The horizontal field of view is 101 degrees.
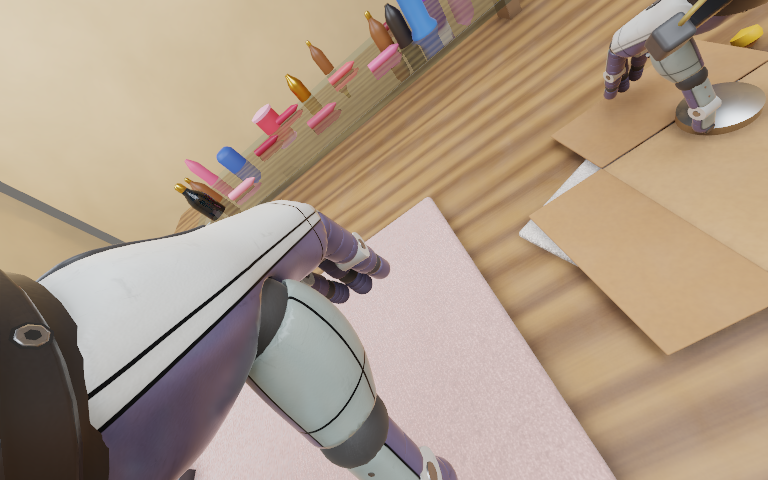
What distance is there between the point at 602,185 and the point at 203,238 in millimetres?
427

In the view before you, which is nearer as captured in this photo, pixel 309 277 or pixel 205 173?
pixel 309 277

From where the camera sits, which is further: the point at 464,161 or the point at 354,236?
the point at 464,161

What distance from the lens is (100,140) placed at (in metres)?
1.344

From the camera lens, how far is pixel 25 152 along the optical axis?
1.306 meters

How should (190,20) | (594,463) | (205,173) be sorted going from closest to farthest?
(594,463) → (205,173) → (190,20)

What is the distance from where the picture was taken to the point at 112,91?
1248mm

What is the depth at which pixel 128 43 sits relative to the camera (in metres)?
1.170

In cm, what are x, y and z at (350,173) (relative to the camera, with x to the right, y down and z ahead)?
(-8.2, -16.4, 78.1)

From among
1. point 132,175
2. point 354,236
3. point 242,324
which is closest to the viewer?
point 242,324

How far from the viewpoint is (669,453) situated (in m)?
0.243

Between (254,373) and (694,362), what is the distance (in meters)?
0.348

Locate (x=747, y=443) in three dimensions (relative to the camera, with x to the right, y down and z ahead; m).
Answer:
(0.257, 0.144, 0.224)

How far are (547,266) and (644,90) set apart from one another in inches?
10.58

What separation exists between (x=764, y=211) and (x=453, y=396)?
328mm

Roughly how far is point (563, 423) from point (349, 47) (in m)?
1.483

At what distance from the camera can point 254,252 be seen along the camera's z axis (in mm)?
82

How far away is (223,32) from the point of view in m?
1.216

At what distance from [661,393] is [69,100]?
1871 millimetres

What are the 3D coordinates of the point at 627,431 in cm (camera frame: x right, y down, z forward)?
(20.1, 15.8, 26.2)

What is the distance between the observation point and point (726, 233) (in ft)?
0.932

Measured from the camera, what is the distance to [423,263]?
0.468m

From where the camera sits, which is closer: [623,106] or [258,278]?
[258,278]
